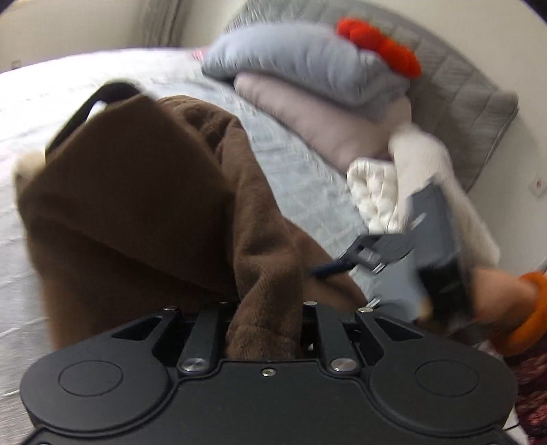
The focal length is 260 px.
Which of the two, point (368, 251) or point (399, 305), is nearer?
point (399, 305)

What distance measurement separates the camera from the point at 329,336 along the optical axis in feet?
0.252

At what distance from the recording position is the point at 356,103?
608 millimetres

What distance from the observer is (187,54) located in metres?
1.175

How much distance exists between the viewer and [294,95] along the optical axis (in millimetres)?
702

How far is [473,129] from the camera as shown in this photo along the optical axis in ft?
2.420

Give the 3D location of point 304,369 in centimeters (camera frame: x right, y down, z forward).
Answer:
(1.1, 3.6, 6.1)

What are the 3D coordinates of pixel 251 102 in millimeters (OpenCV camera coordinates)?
(-46, -451, 808)

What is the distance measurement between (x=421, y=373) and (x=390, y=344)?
1.6 cm

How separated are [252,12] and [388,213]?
154.6 centimetres

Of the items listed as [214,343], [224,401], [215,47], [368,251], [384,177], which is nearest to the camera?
[224,401]

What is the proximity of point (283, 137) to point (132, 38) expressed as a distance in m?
2.111

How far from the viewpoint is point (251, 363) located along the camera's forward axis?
6.3cm

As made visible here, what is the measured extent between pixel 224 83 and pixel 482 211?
1.229 meters

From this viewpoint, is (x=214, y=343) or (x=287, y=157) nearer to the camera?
(x=214, y=343)

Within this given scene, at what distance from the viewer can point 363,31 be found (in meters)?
0.631

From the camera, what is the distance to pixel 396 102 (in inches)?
27.65
